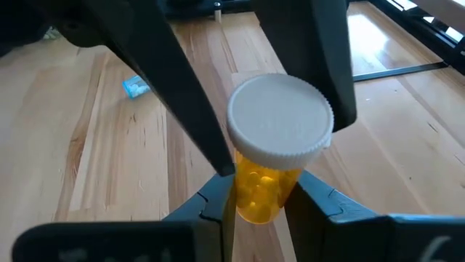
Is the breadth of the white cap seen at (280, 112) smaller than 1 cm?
No

